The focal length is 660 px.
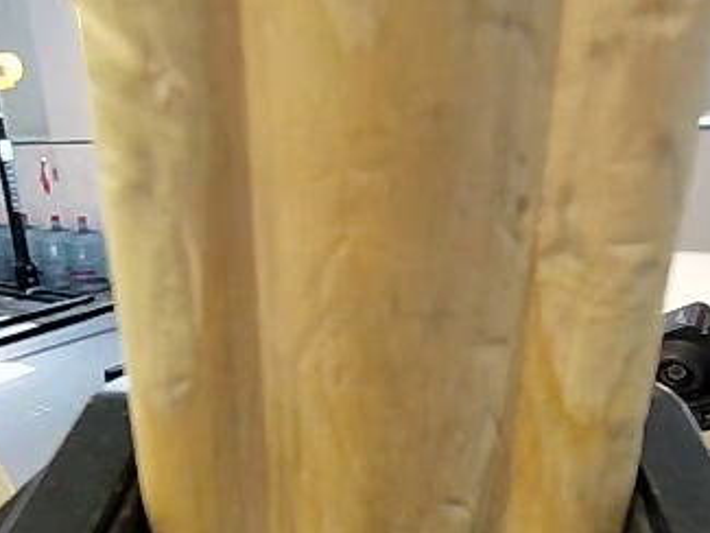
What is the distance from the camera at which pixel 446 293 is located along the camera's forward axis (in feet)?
0.181

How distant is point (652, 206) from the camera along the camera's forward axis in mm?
53

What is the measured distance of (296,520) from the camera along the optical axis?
0.202 ft

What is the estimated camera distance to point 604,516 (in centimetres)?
5.9

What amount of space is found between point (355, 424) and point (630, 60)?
38mm

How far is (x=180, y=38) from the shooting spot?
0.055 meters

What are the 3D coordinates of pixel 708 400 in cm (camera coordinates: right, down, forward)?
(17.8, 6.8, 31.9)

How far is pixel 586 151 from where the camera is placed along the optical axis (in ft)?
0.175

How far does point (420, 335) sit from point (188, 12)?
32mm

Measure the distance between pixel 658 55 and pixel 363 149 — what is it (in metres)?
0.024

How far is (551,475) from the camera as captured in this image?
5.9 cm

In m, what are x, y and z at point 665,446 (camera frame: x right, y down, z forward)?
(0.032, 0.018, 0.065)

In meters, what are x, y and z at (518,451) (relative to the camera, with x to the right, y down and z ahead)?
(0.015, 0.017, 0.059)

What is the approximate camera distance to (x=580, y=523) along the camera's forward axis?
60 millimetres

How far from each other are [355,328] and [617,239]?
0.076 ft

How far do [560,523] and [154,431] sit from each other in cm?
3.9

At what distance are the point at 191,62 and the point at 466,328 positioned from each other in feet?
0.102

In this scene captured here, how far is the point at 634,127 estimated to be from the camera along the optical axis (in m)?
0.053
